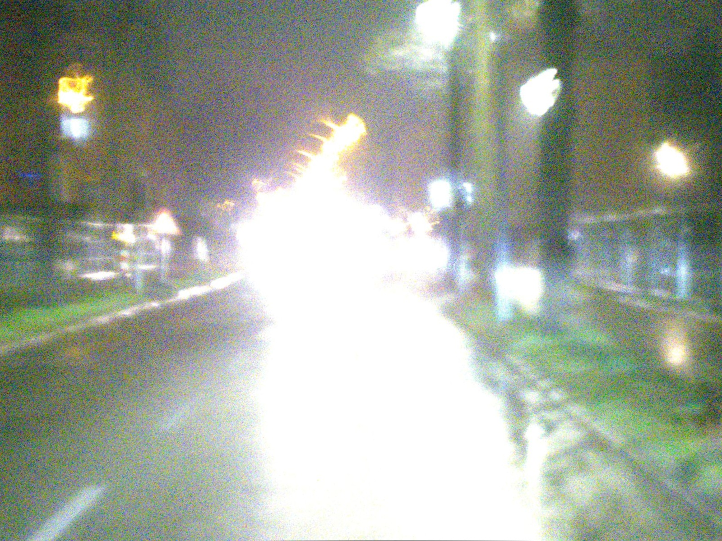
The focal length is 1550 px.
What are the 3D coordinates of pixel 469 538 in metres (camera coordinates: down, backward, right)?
(1.40, -8.07, 0.56)

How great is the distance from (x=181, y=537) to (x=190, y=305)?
3674 cm

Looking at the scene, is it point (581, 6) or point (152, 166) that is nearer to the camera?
point (581, 6)

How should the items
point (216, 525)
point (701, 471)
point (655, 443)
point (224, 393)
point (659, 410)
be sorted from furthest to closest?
point (224, 393) > point (659, 410) > point (655, 443) > point (701, 471) > point (216, 525)

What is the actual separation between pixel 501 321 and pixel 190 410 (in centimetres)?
1433

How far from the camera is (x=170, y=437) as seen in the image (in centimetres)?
1191

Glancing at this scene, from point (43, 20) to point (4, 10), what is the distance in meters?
1.06

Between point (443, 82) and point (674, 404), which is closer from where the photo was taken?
point (674, 404)

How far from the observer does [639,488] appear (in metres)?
9.73

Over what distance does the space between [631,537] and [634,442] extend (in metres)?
3.30

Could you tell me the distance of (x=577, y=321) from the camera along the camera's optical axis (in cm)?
2122

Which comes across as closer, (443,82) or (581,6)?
(581,6)

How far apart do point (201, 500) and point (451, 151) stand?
4259 centimetres

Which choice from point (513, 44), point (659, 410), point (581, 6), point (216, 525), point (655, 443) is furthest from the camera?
point (513, 44)

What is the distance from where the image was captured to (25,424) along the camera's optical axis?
13255mm

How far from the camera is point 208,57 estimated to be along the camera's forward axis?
34.2 m

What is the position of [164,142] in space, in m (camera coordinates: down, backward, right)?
(-3.64, -44.23, -5.61)

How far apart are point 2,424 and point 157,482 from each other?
378cm

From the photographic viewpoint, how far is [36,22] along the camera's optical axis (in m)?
29.1

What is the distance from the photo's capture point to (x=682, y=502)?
364 inches

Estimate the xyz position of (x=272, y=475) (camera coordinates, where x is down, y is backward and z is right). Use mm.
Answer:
(1308, -9914, -567)

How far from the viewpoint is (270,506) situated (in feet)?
29.1

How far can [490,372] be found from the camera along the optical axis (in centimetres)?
5086
